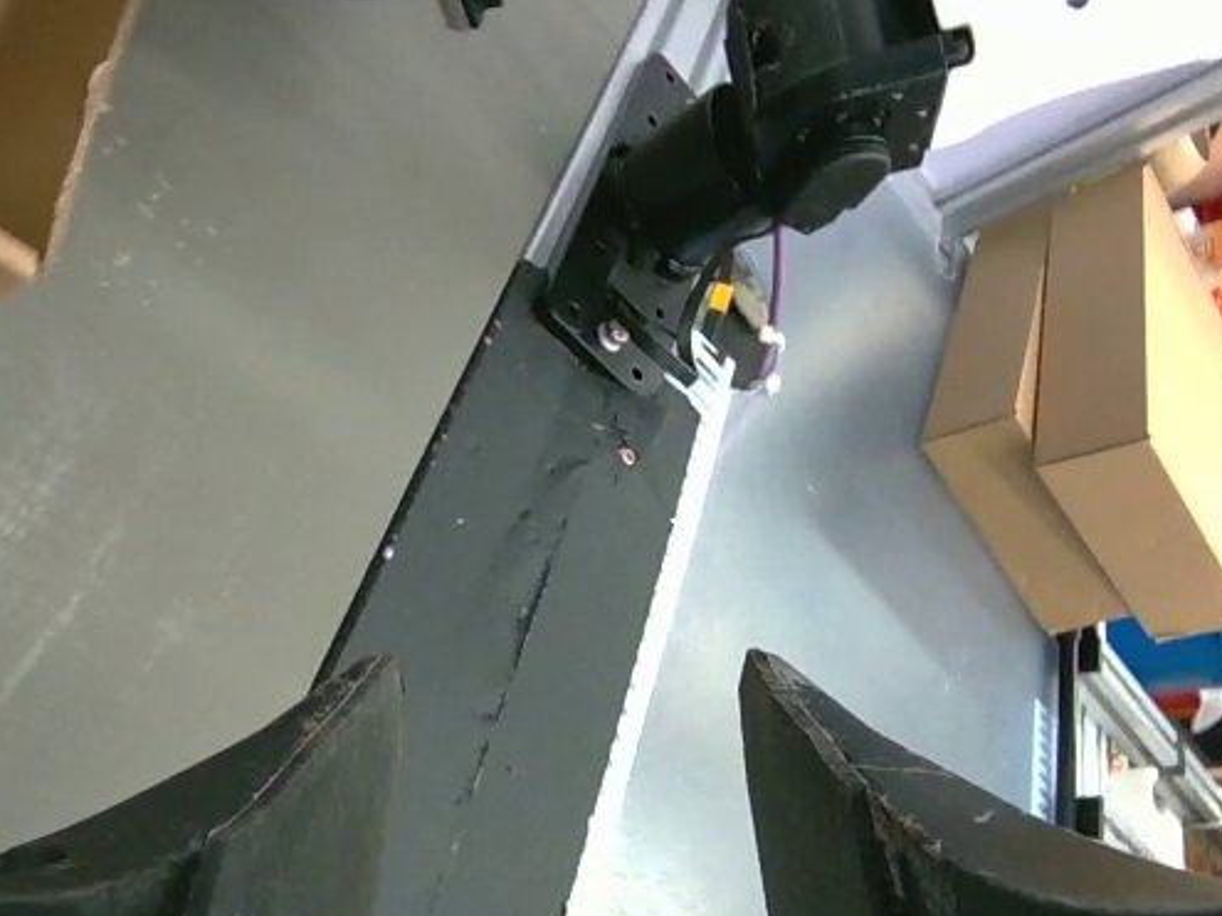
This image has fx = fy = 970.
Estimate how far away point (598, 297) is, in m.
0.409
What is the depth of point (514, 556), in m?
0.351
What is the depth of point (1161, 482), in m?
0.537
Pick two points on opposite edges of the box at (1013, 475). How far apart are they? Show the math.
Physical span: about 27.4 cm
Edges: (972, 263), (1043, 627)
Span in the image = sqrt((1043 - 972)^2 + (627 - 263)^2) = 371 px
